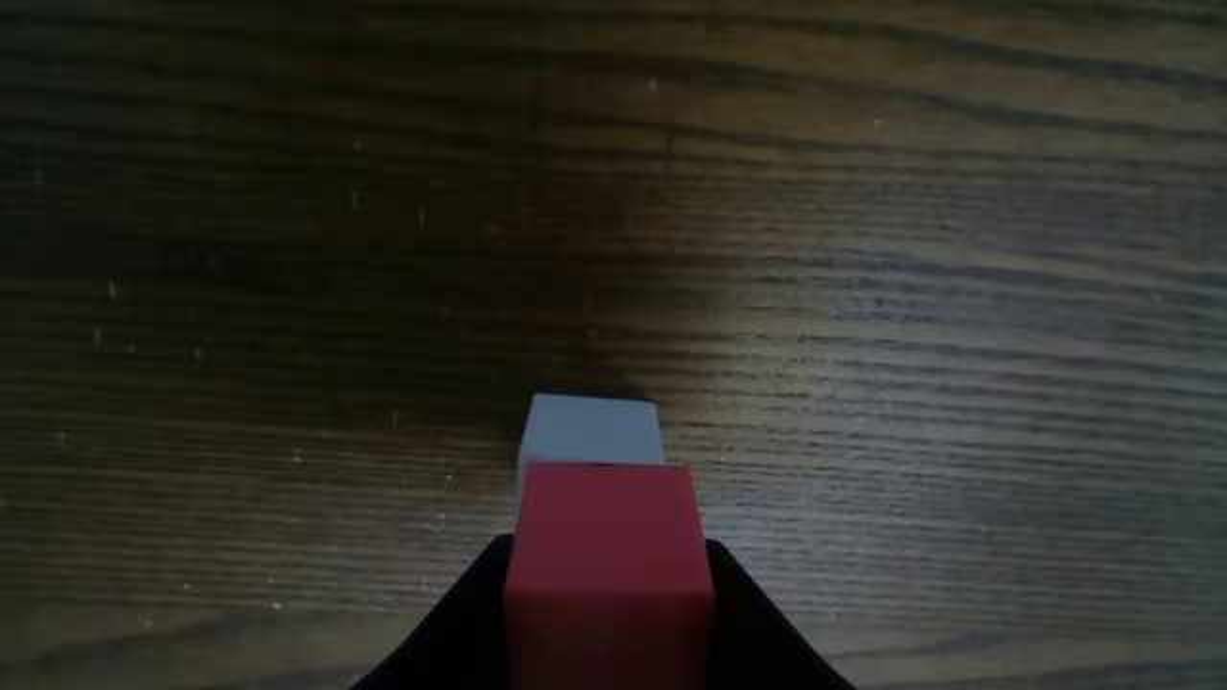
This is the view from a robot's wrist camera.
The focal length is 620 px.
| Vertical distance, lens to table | 0.121 meters |
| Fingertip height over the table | 0.041 meters |
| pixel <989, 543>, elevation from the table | 0.000 meters |
